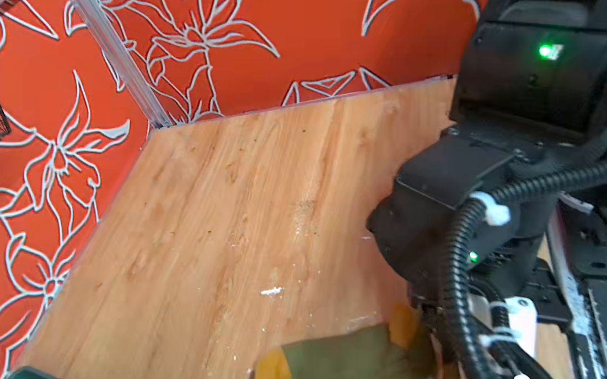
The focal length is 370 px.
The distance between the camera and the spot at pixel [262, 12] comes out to 697 millimetres.
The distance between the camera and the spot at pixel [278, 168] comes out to 641 millimetres.
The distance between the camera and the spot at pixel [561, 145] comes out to 242 millimetres.
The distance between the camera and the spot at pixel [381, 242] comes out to 257 millimetres.
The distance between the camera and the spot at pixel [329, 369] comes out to 403 millimetres.
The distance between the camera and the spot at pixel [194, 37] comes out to 749 millimetres.
